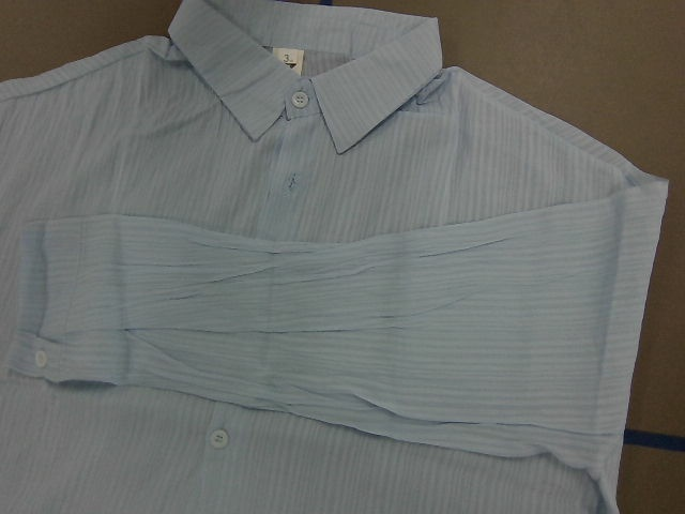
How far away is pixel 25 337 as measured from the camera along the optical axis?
363 mm

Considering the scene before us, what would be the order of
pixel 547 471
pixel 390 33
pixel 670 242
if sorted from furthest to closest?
pixel 390 33 → pixel 670 242 → pixel 547 471

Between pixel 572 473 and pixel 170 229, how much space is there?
329mm

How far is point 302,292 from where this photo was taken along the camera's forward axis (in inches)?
14.04

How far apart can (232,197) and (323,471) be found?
0.680 feet

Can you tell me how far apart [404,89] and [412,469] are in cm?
27.2

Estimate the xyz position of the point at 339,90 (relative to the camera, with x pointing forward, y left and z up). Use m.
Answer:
(0.380, 0.003, 0.127)

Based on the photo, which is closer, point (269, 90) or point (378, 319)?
point (378, 319)

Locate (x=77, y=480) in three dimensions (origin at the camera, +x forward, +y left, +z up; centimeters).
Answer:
(34.6, 18.7, -15.8)

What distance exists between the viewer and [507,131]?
1.213 feet

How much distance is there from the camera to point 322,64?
387mm

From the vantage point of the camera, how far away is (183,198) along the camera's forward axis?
37.7 cm

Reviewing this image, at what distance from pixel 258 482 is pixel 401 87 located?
0.302 meters

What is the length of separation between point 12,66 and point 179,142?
0.529 ft

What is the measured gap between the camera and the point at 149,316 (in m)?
0.361

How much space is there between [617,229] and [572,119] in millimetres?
90

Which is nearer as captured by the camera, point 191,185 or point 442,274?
point 442,274

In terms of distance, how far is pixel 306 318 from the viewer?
1.159 ft

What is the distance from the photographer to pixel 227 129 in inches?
15.09

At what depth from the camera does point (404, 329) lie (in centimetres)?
34.8

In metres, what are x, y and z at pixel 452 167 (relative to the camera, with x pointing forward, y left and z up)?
(0.369, -0.081, 0.065)

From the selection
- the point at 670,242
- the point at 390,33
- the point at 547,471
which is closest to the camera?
the point at 547,471
